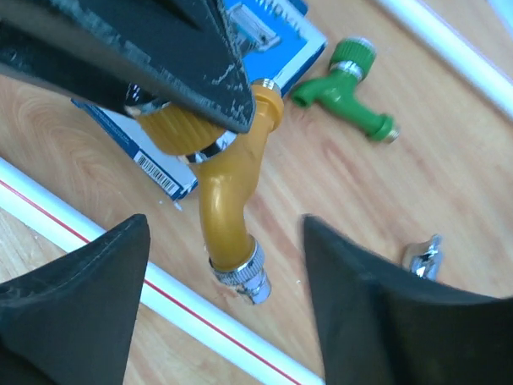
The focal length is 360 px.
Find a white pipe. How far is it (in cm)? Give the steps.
Location: (420, 25)
Edges: (470, 81), (487, 61)
Span in pixels = sqrt((487 - 470)^2 + (81 - 61)^2) = 26 px
Actual span ≈ 2.7 cm
Depth = focal length * actual span / span in pixels = 360 * 2.7 / 26 = 37.4 cm
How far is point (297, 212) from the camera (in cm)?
30.9
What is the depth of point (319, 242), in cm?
11.8
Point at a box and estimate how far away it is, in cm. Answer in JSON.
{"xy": [281, 42], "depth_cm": 30.8}
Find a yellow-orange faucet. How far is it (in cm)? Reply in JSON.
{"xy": [221, 152], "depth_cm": 13.4}
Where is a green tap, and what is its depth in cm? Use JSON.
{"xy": [330, 89], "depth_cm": 32.4}
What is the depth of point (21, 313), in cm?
5.8
